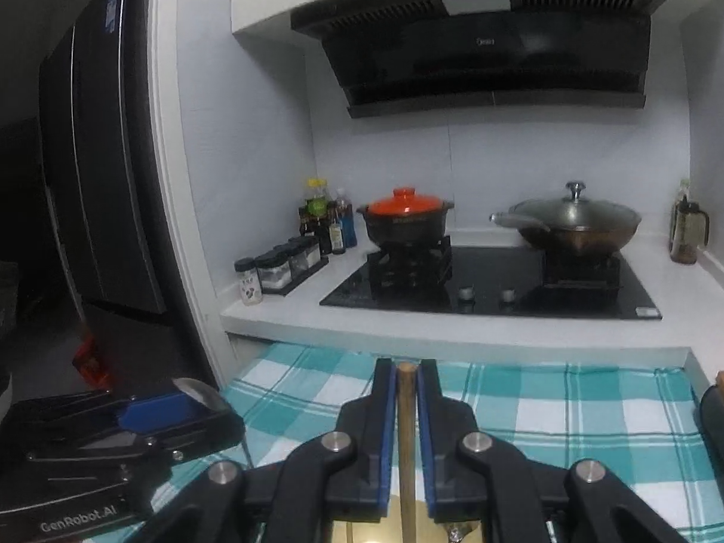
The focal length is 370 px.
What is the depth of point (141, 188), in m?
0.682
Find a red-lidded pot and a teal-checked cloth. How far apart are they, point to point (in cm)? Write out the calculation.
Red-lidded pot: at (408, 218), depth ≈ 85.1 cm
Teal-checked cloth: at (630, 420), depth ≈ 45.4 cm
Offset in the image plane ≈ 49.0 cm
Depth offset = 85.1 − 45.4 = 39.7 cm
Straight-line distance = √(offset in the image plane² + depth offset²) = √(49.0² + 39.7²) = 63.1 cm
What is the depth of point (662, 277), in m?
0.769
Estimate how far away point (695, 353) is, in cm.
48.0
